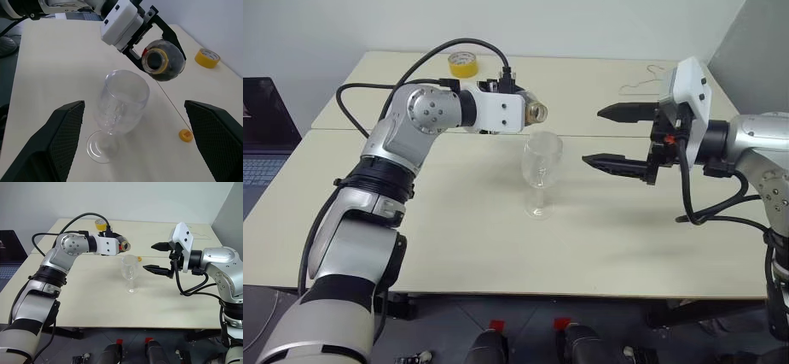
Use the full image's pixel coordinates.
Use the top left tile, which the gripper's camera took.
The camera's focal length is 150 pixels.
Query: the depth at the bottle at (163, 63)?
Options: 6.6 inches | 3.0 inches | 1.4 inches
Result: 6.6 inches
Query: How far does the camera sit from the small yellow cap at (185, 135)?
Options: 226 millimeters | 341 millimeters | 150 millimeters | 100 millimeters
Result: 341 millimeters
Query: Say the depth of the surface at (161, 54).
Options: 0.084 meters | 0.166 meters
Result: 0.166 meters
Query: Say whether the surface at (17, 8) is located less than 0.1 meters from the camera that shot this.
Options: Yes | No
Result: No
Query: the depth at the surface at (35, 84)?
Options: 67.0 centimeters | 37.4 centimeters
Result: 37.4 centimeters
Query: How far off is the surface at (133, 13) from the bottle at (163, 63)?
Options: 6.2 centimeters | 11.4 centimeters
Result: 6.2 centimeters
